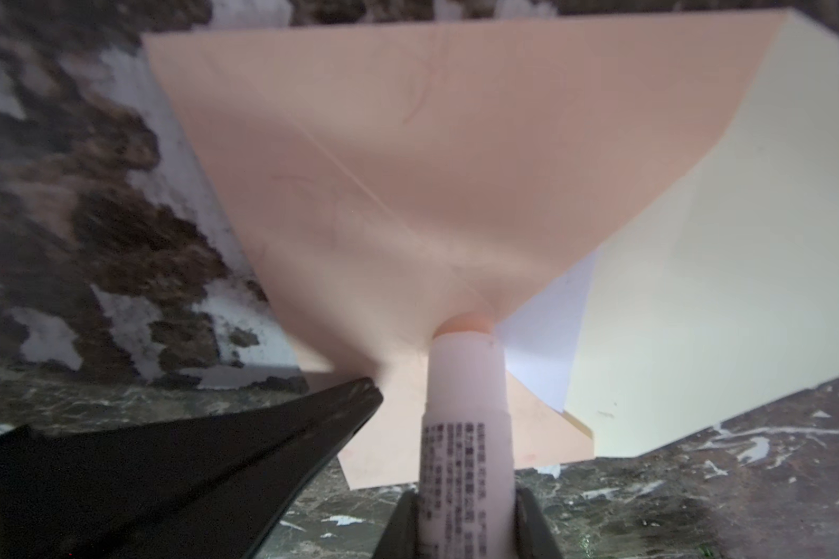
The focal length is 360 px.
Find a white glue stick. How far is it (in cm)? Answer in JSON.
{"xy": [467, 557], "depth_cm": 7.4}
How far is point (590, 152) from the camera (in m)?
0.079
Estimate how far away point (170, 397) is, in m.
0.119
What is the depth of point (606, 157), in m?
0.079
